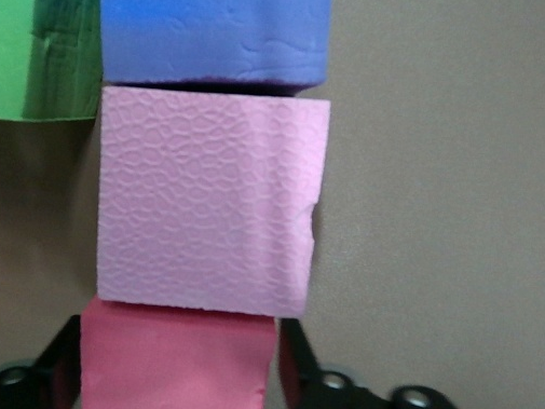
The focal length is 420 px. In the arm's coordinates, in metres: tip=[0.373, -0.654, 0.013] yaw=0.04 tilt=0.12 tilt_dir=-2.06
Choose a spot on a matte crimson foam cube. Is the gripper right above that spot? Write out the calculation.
Matte crimson foam cube: pixel (176, 385)
Going straight down, the gripper lands at: (185, 348)
Offset right in the image ≈ 0.002 m
Offset up in the image ≈ 0.012 m, after correcting for the viewing angle (in raw pixels, the point is below the landing spot)
Image right, in the arm's axes = (cos(yaw), sin(yaw)) = (cos(0.04), sin(0.04)) = (0.999, 0.040)
Image up, in the arm's axes = (-sin(yaw), cos(yaw)) = (-0.040, 0.999)
Move = offset right × image right + offset up × image up = 0.002 × (0.999, 0.040) + 0.012 × (-0.040, 0.999) = (0.002, 0.012) m
Target = tip + move = (0.373, -0.654) + (0.002, 0.012) = (0.375, -0.642) m
Length of the move = √(0.002² + 0.012²) = 0.012 m
Lined up (within 0.02 m)? 0.012 < 0.02, so yes
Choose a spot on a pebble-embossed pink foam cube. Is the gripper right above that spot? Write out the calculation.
Pebble-embossed pink foam cube: pixel (206, 198)
Going straight down, the gripper lands at: (185, 348)
Offset right in the image ≈ 0.013 m
Offset up in the image ≈ 0.070 m
Image right, in the arm's axes = (cos(yaw), sin(yaw)) = (cos(0.04), sin(0.04)) = (0.999, 0.040)
Image up, in the arm's axes = (-sin(yaw), cos(yaw)) = (-0.040, 0.999)
Move = offset right × image right + offset up × image up = 0.013 × (0.999, 0.040) + 0.070 × (-0.040, 0.999) = (0.010, 0.070) m
Target = tip + move = (0.373, -0.654) + (0.010, 0.070) = (0.383, -0.584) m
Length of the move = √(0.010² + 0.070²) = 0.071 m
Lined up (within 0.02 m)? 0.071 ≥ 0.02, so no
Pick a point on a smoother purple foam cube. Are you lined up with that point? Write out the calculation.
Smoother purple foam cube: pixel (214, 3)
Going straight down, the gripper lands at: (185, 348)
Offset right in the image ≈ 0.016 m
Offset up in the image ≈ 0.118 m
Image right, in the arm's axes = (cos(yaw), sin(yaw)) = (cos(0.04), sin(0.04)) = (0.999, 0.040)
Image up, in the arm's axes = (-sin(yaw), cos(yaw)) = (-0.040, 0.999)
Move = offset right × image right + offset up × image up = 0.016 × (0.999, 0.040) + 0.118 × (-0.040, 0.999) = (0.011, 0.119) m
Target = tip + move = (0.373, -0.654) + (0.011, 0.119) = (0.384, -0.535) m
Length of the move = √(0.011² + 0.119²) = 0.120 m
Lined up (within 0.02 m)? 0.120 ≥ 0.02, so no
